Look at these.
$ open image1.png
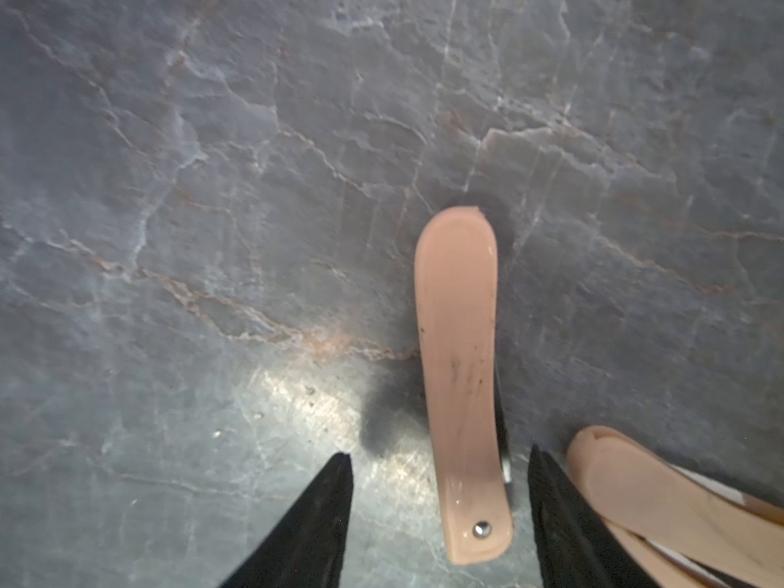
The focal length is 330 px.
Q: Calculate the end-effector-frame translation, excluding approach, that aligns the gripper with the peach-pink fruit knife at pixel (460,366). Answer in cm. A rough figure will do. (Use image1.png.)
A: right: 1 / up: 3
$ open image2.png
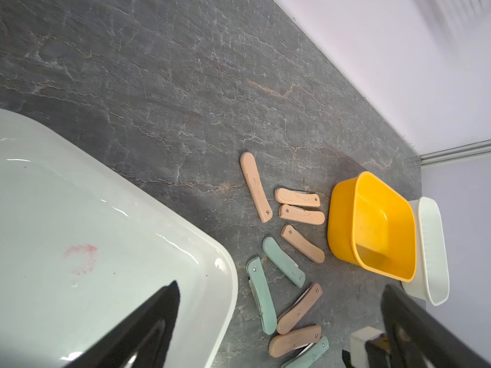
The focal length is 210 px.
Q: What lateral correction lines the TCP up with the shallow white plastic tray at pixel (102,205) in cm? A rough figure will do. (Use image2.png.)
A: left: 17
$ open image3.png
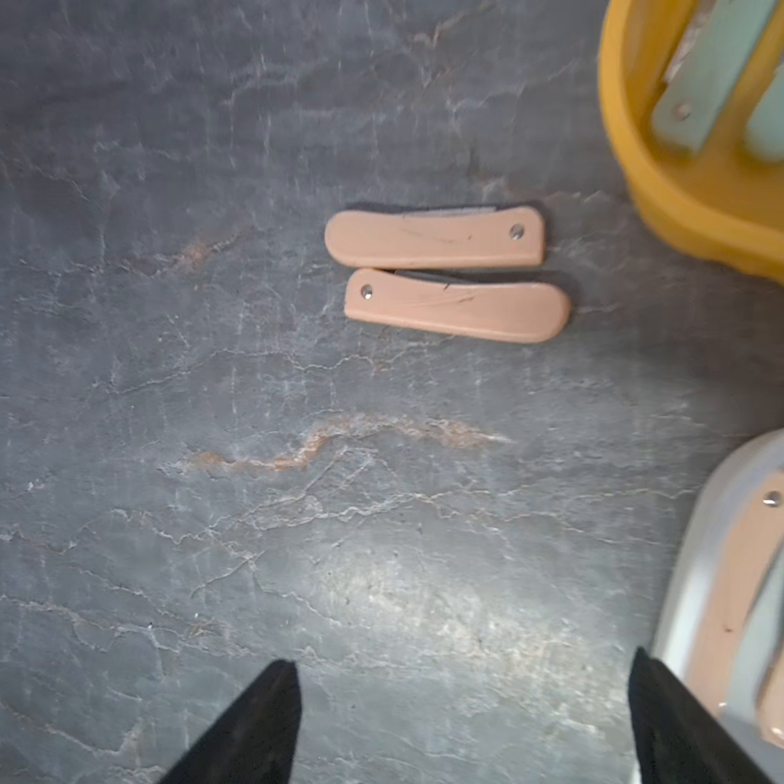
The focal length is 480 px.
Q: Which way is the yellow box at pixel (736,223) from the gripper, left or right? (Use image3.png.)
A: right
